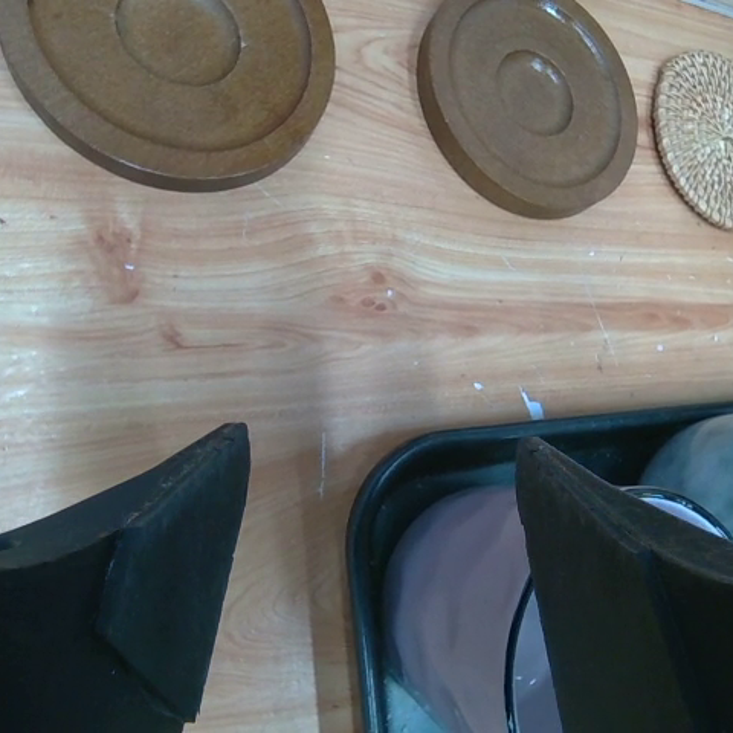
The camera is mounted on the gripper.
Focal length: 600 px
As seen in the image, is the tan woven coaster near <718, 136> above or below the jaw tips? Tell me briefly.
In the image, the tan woven coaster near <718, 136> is above the jaw tips.
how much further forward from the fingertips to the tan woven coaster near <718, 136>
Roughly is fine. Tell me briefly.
Looks like 21 cm.
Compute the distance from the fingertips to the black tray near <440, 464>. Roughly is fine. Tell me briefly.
Something like 8 cm.
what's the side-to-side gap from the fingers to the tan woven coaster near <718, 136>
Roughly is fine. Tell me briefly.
17 cm right, roughly.
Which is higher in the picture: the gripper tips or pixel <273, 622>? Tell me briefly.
In the picture, the gripper tips appear higher than pixel <273, 622>.
